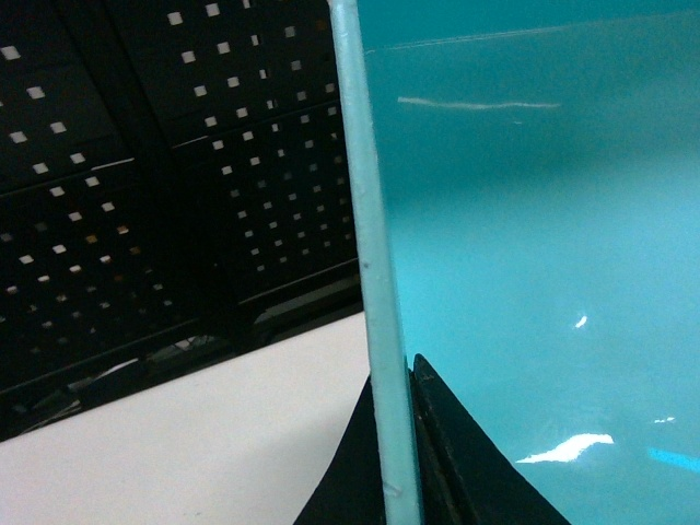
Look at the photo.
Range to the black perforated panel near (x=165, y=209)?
22.3 in
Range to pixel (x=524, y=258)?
6.5 in
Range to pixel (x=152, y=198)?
21.7 in
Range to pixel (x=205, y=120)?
20.3 in
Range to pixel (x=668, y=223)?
6.8 in
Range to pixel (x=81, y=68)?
17.0 in
